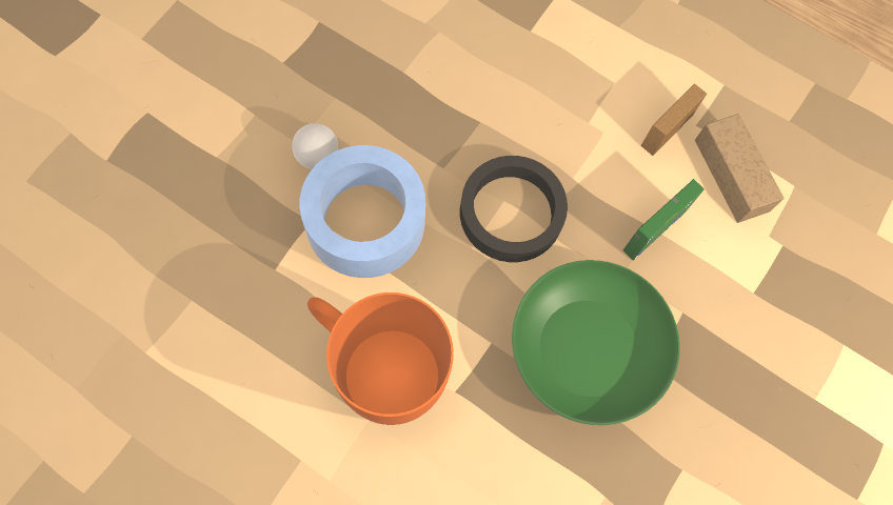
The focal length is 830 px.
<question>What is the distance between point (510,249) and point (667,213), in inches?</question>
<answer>5.6 inches</answer>
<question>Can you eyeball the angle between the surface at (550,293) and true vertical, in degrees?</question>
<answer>55 deg</answer>
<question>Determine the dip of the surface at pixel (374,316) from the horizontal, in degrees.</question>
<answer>86 deg</answer>
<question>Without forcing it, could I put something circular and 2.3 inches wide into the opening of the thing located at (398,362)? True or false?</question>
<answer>true</answer>
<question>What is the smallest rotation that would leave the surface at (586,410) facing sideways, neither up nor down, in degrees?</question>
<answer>56 deg</answer>
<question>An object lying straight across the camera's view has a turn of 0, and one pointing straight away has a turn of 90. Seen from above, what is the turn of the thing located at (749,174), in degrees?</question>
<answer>70 deg</answer>
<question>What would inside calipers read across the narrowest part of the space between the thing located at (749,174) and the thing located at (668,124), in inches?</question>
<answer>0.7 inches</answer>
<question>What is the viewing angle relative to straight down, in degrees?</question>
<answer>20 deg</answer>
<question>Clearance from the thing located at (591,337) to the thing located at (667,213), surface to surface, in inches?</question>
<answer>1.0 inches</answer>
